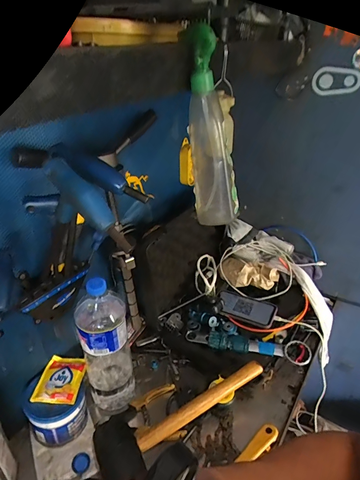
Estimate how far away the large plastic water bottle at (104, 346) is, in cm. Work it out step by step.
Edges: (96, 277), (112, 415)
True size ≈ 26.4 cm
Apparent size = √((112 − 96)² + (415 − 277)²) = 139 px
Focal length ≈ 320 px
Distance from the camera = focal length × true size / apparent size = 320 × 26.4 / 139 = 60.8 cm
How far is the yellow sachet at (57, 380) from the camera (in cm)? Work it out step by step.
Edges: (30, 402), (84, 358)
True size ≈ 13.1 cm
Apparent size = √((84 − 30)² + (402 − 358)²) = 70 px
Distance from the camera = focal length × true size / apparent size = 320 × 13.1 / 70 = 59.9 cm
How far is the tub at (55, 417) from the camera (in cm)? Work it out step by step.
Edges: (40, 372), (40, 443)
True size ≈ 13.4 cm
Apparent size = 443 − 372 = 71 px
Distance from the camera = focal length × true size / apparent size = 320 × 13.4 / 71 = 60.4 cm
